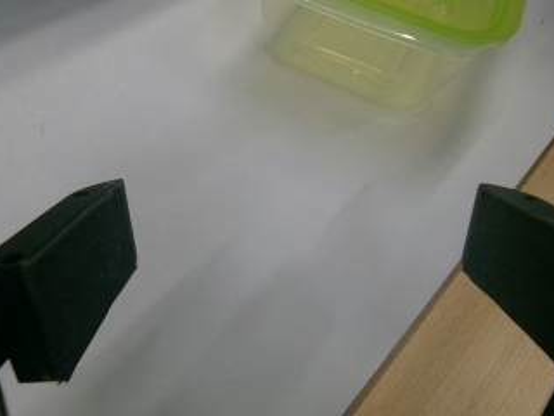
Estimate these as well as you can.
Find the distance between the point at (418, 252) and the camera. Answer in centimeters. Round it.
14 cm.
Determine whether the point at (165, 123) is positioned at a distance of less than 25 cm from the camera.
Yes.
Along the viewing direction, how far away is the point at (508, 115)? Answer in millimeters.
186 mm.
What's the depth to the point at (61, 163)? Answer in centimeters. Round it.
14 cm.
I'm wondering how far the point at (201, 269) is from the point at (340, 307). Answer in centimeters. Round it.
5 cm.
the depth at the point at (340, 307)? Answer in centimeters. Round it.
13 cm.
